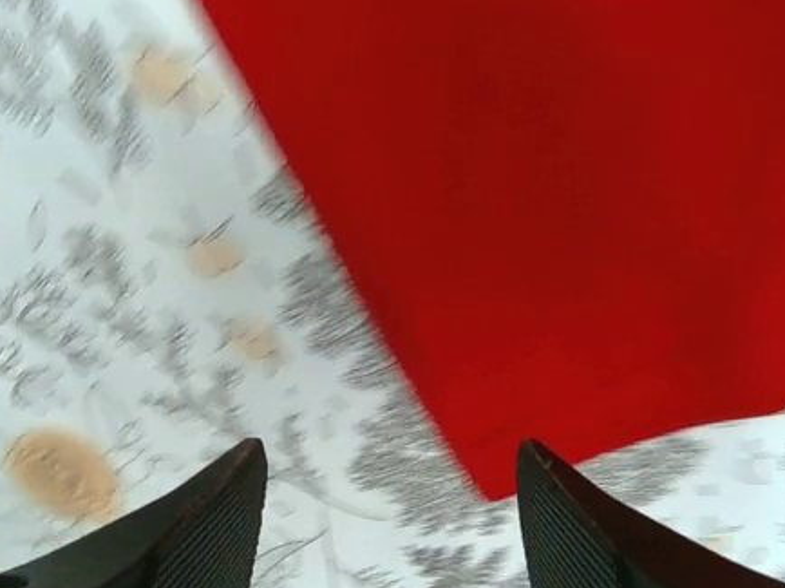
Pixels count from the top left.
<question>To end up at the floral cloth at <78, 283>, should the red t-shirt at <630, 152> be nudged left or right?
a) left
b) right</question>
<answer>a</answer>
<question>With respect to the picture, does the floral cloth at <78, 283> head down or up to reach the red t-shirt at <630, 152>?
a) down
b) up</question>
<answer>b</answer>
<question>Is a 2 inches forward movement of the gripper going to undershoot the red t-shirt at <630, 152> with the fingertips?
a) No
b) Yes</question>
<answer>b</answer>
